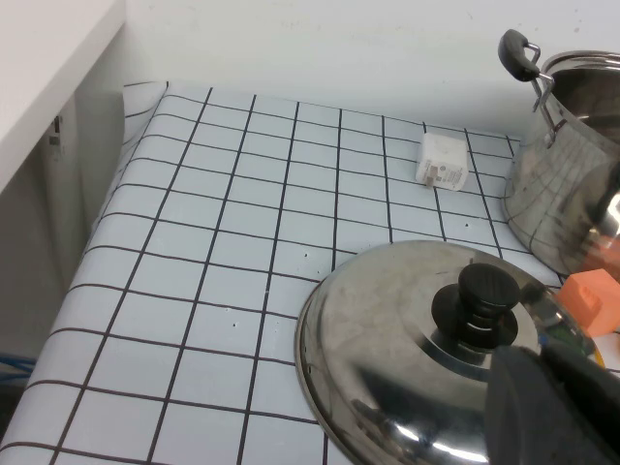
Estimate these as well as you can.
Q: the black knob near (472, 314), width
A: Maybe 4.8 cm.
Q: The lid near (401, 328) — depth?
A: Roughly 36.2 cm.
